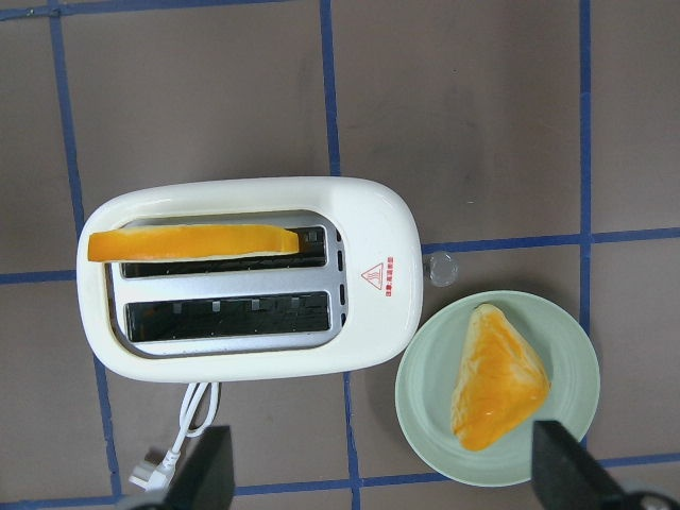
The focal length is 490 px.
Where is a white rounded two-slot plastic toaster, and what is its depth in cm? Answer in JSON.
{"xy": [332, 307], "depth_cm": 31.7}
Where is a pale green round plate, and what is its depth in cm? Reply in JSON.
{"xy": [428, 369], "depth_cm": 49.0}
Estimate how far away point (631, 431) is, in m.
0.51
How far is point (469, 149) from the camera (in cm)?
46.5
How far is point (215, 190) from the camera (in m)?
0.31
